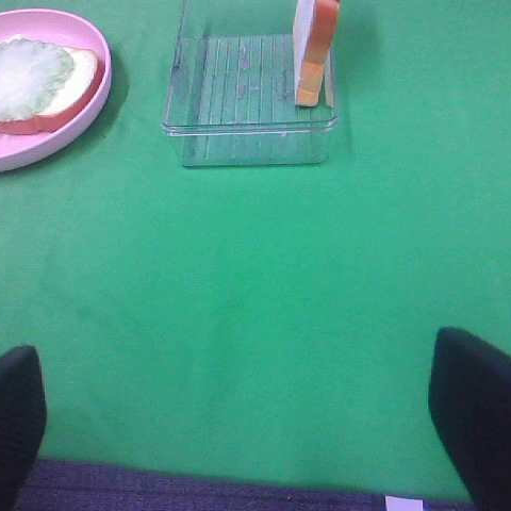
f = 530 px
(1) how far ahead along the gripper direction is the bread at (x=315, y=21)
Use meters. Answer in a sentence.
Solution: Depth-wise, along the approach, the bread at (x=315, y=21) lies in front of the fingers by 0.319 meters.
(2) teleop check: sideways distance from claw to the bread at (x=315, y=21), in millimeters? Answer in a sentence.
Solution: The sideways correction needed to align the end effector with the bread at (x=315, y=21) is 71 millimeters to the right.
